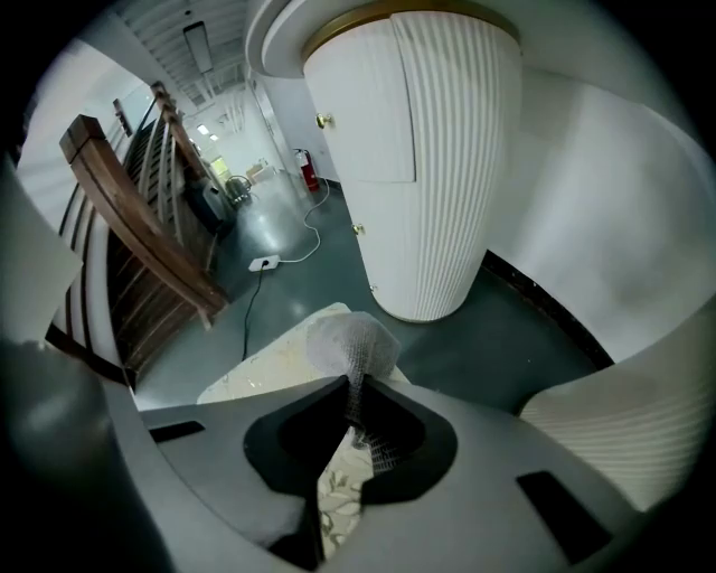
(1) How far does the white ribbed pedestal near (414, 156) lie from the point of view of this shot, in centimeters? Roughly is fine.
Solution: It's roughly 19 cm from the lens.
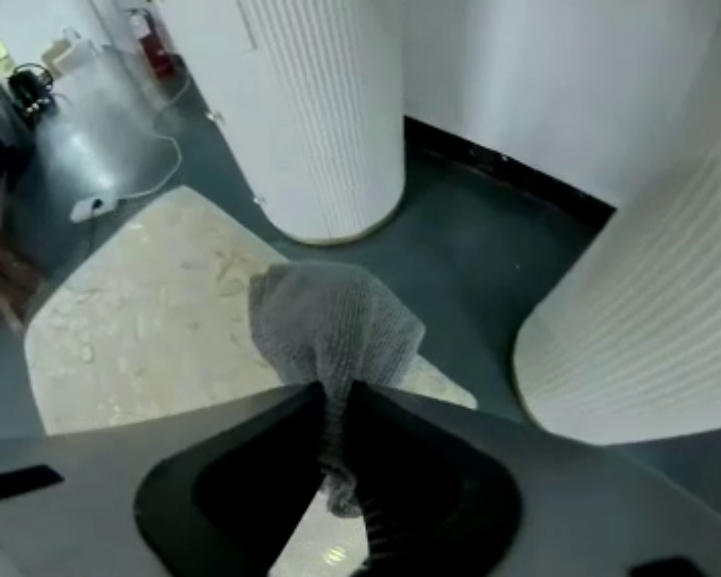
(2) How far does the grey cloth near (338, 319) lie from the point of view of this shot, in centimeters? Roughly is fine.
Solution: It's roughly 13 cm from the lens.
